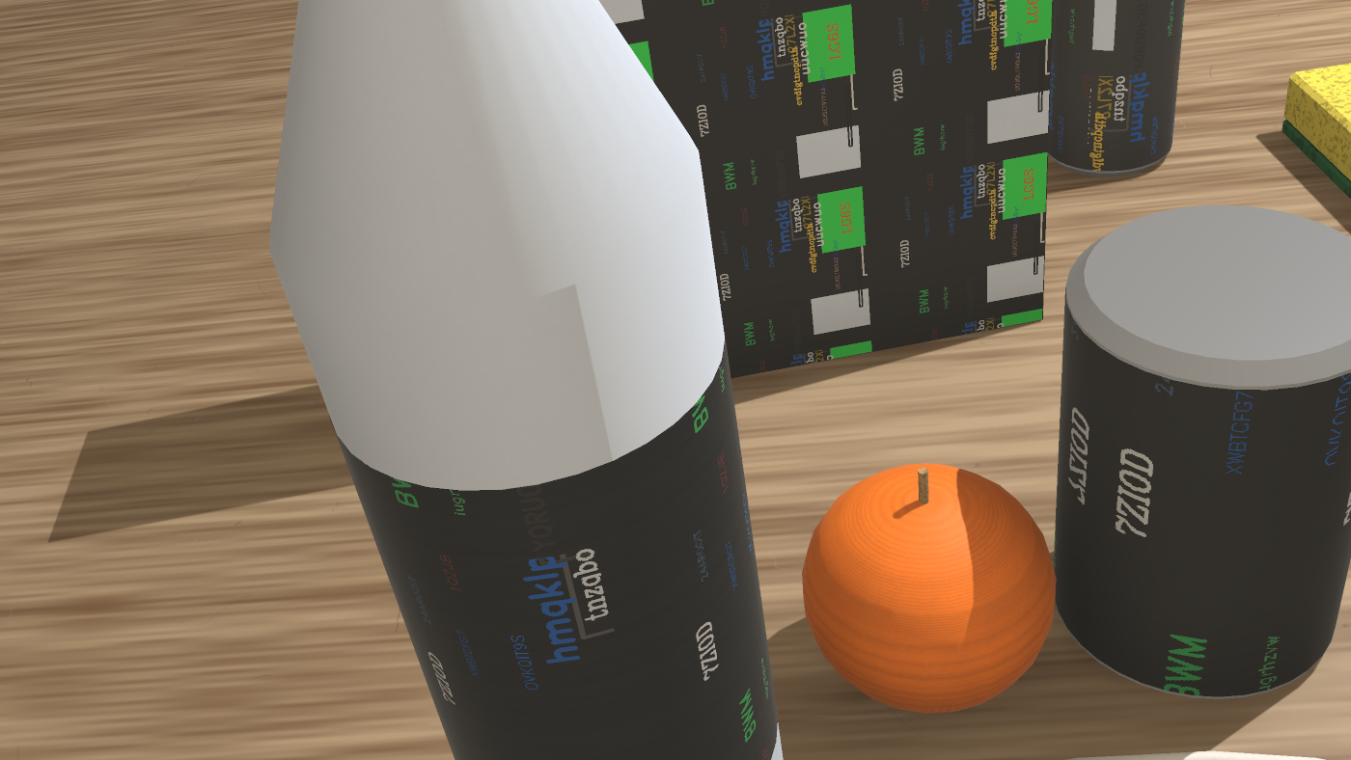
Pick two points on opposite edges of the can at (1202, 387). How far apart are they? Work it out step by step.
Actual size ≈ 12.6 cm
Opposite edges: (1202, 205), (1202, 697)
Apparent size = 697 - 205 = 492 px
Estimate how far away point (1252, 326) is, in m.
0.301
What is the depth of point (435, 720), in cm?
38.5
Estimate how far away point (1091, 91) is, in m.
0.550
